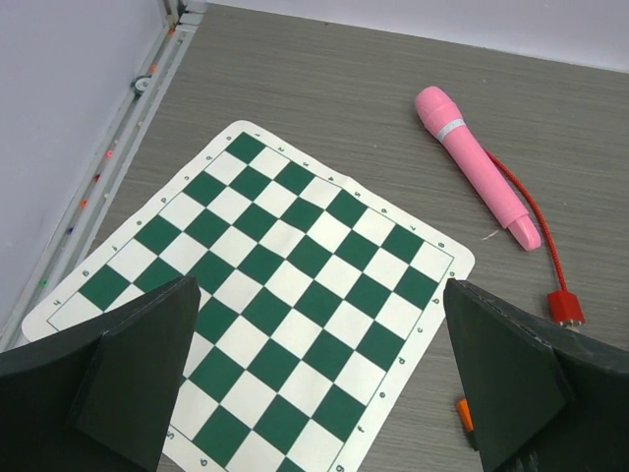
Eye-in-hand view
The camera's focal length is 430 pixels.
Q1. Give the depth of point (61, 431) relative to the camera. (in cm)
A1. approximately 7.5 cm

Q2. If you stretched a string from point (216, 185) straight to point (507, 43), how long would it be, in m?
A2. approximately 0.490 m

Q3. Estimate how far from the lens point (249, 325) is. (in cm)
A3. approximately 41.6 cm

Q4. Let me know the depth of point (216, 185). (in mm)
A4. approximately 493 mm

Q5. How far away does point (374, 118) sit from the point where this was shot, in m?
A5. approximately 0.554 m

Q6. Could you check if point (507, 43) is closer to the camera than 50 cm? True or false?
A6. false

